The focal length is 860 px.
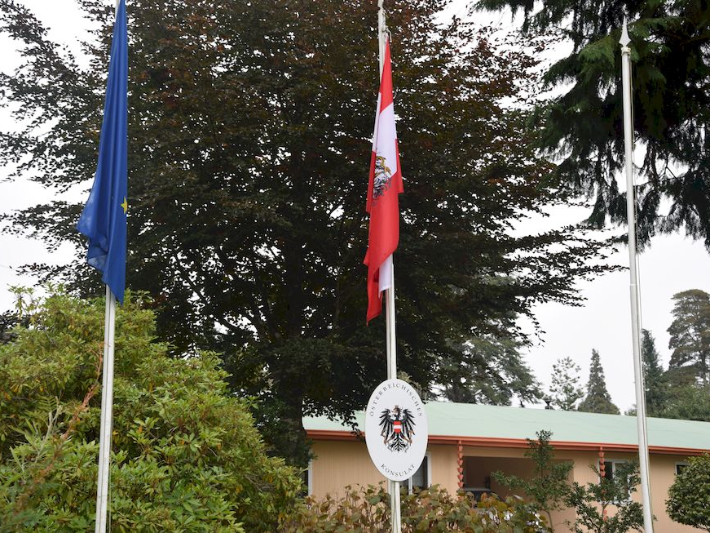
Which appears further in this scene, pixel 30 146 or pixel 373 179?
pixel 30 146

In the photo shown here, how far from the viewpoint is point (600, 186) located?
52.4 feet

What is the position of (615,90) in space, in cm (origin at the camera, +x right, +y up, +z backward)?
(429, 290, -1414)

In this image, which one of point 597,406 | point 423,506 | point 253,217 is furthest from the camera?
point 597,406

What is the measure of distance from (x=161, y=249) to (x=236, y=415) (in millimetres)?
9345

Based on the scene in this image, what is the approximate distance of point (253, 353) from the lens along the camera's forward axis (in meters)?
18.5

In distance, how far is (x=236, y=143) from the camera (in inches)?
724

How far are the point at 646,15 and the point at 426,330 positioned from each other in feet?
28.9

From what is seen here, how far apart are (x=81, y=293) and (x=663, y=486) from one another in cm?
1810

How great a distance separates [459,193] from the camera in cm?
1883

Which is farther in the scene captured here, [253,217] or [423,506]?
[253,217]

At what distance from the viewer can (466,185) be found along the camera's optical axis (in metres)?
18.3

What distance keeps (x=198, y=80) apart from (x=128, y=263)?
4043mm

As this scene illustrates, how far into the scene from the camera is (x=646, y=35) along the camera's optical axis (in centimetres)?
1232

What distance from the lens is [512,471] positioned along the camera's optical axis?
29083mm

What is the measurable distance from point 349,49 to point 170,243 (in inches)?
218

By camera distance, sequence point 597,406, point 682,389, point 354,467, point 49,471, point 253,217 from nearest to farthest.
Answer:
point 49,471, point 253,217, point 354,467, point 682,389, point 597,406

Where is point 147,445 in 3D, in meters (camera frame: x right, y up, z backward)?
(-2.04, -1.76, -8.48)

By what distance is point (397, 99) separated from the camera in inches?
724

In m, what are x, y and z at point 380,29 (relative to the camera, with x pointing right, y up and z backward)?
(0.31, 2.87, -10.44)

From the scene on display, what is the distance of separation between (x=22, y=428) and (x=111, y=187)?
274 cm

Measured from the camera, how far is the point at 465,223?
19.1m
